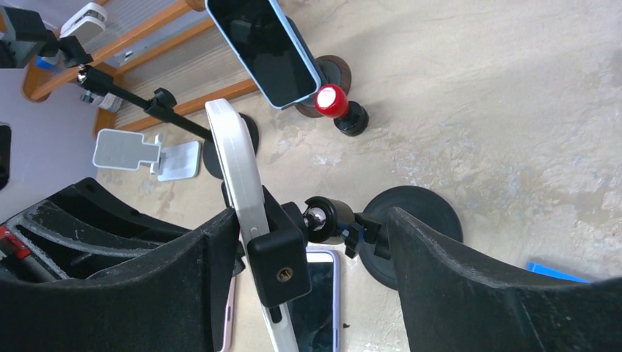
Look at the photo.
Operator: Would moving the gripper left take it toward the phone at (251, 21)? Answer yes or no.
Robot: yes
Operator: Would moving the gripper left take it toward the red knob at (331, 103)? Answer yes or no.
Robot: no
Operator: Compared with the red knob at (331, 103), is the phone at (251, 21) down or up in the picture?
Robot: up
